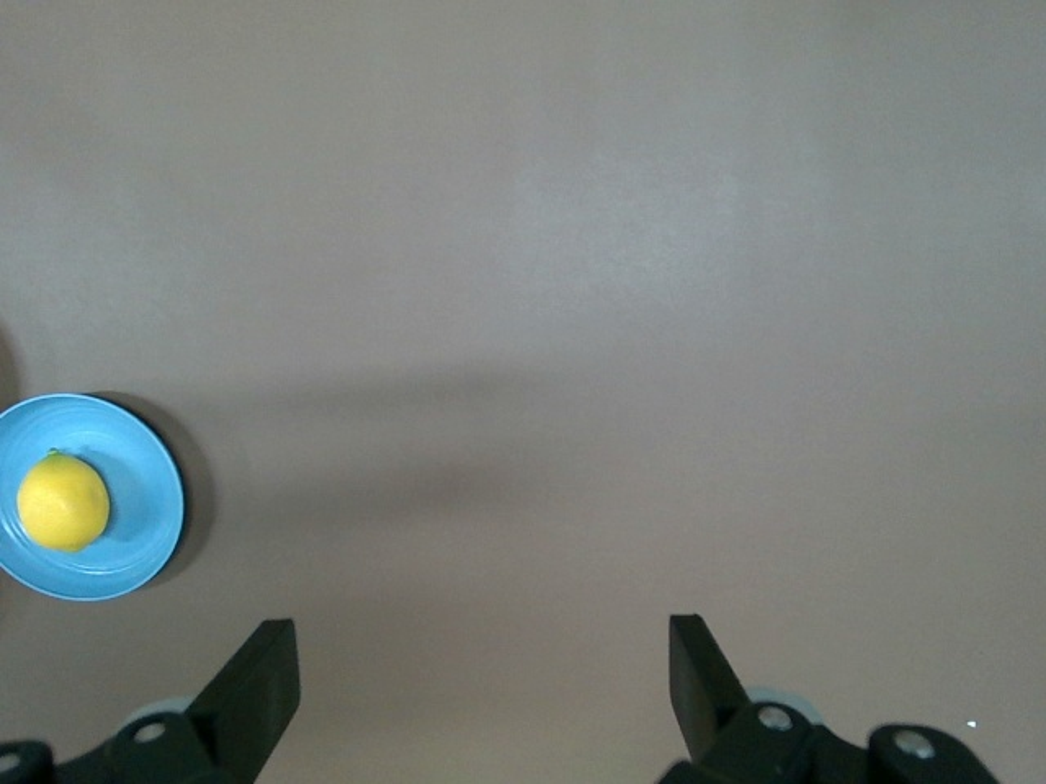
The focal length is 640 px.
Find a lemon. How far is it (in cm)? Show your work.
Position in the image: (62, 497)
Opposite edges: (47, 548), (79, 460)
Apparent size = √((79 - 47)² + (548 - 460)²) = 94 px
True size ≈ 7.8 cm
Depth = focal length · true size / apparent size = 640 · 7.8 / 94 = 53.1 cm
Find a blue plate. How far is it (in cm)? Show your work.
Position in the image: (82, 425)
Opposite edges: (92, 397), (92, 600)
Apparent size = 600 - 397 = 203 px
True size ≈ 19.3 cm
Depth = focal length · true size / apparent size = 640 · 19.3 / 203 = 60.8 cm
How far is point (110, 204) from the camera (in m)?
0.56
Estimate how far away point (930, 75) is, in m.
0.54
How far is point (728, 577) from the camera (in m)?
0.61
